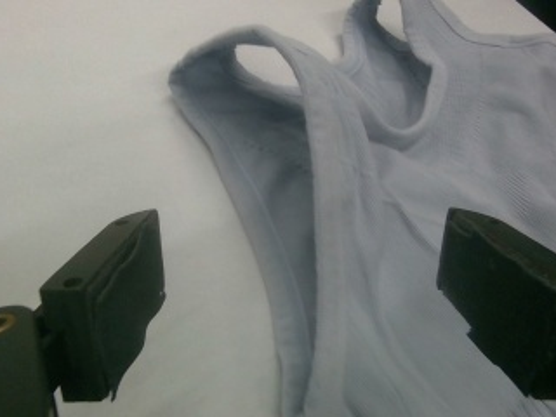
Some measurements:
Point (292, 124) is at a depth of 0.216 metres.
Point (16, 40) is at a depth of 0.197 metres.
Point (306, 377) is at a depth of 0.151 metres.
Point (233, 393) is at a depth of 0.140 metres.
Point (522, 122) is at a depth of 0.299 metres.
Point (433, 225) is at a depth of 0.211 metres.
